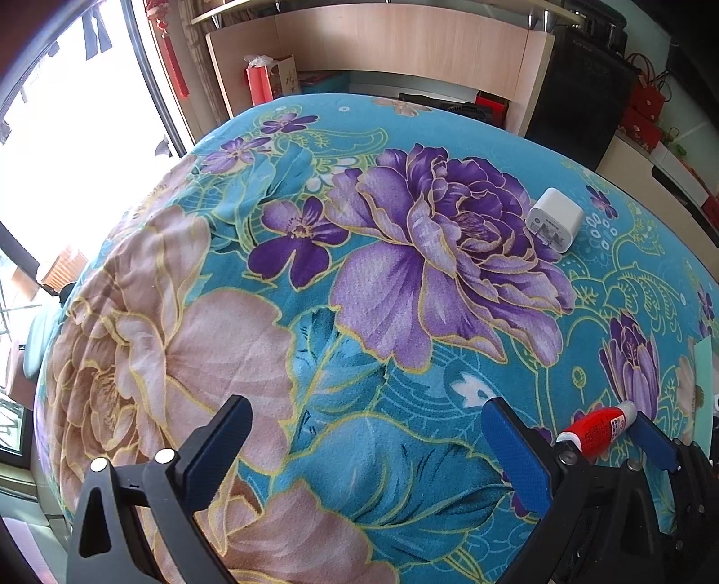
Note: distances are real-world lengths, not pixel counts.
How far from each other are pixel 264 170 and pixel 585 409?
0.305 metres

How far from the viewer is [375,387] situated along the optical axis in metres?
0.132

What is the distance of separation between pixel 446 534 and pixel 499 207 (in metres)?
0.226

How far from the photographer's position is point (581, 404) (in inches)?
4.89

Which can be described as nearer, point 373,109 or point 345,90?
point 373,109

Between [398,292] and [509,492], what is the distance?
0.127 m

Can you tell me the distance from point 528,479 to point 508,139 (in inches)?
13.10

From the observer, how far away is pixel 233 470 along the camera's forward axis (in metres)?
0.113

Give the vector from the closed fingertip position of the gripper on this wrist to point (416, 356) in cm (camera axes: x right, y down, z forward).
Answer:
(2.7, -1.5, 1.0)

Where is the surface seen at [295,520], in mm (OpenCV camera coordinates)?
(-33, 98, 103)

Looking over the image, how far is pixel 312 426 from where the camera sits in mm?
124

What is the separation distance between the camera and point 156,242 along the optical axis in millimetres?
166

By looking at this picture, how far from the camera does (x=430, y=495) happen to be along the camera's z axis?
108 mm

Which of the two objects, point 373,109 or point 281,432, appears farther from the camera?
point 373,109

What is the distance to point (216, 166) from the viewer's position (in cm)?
21.4

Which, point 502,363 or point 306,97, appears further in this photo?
point 306,97

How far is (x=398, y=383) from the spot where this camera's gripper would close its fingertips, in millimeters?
17

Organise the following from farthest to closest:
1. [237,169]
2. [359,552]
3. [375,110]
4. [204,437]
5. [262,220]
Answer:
[375,110]
[237,169]
[262,220]
[359,552]
[204,437]

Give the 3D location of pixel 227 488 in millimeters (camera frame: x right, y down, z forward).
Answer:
(-71, 88, 109)

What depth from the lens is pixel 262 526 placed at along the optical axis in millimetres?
101

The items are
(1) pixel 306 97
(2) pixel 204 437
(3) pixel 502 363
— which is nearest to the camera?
(2) pixel 204 437

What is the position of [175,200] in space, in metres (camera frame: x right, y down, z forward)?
(-0.169, -0.104, 0.187)

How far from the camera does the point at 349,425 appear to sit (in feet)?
0.409

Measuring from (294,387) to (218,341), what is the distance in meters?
0.055

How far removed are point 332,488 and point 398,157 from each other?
0.251 meters

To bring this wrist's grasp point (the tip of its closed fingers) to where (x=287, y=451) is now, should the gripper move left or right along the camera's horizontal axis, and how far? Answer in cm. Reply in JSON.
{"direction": "left", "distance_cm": 3.7}

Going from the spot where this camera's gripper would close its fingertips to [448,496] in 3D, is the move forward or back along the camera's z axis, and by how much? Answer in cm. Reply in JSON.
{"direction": "back", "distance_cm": 2.3}
